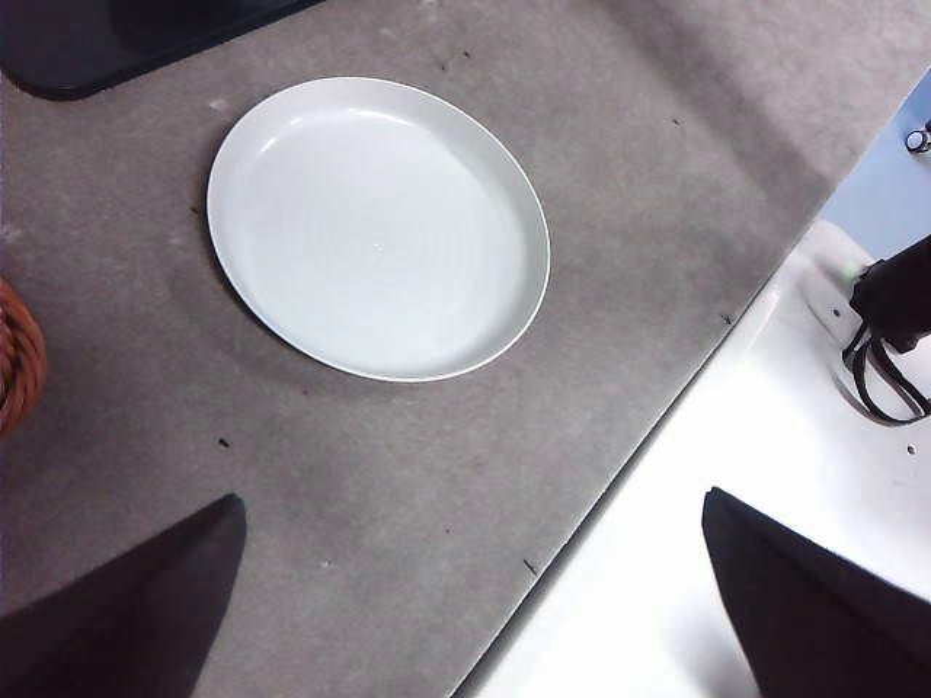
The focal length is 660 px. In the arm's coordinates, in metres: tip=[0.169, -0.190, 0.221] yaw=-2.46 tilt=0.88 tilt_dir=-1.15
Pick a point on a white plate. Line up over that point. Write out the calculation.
White plate: pixel (380, 226)
Spot straight below the gripper: (343, 618)
Error right in the image ~ -0.001 m
Error up in the image ~ 0.202 m
Image right, in the arm's axes = (cos(yaw), sin(yaw)) = (cos(-2.46), sin(-2.46)) = (-0.777, -0.630)
Image up, in the arm's axes = (-sin(yaw), cos(yaw)) = (0.630, -0.777)
Move = error right * image right + error up * image up = -0.001 * (-0.777, -0.630) + 0.202 * (0.630, -0.777) = (0.128, -0.156) m
Target = tip + move = (0.169, -0.190) + (0.128, -0.156) = (0.297, -0.346) m
Length of the move = sqrt(0.128**2 + (-0.156)**2) = 0.202 m
Lined up to begin with (within 0.02 m)? 0.202 >= 0.02, so no
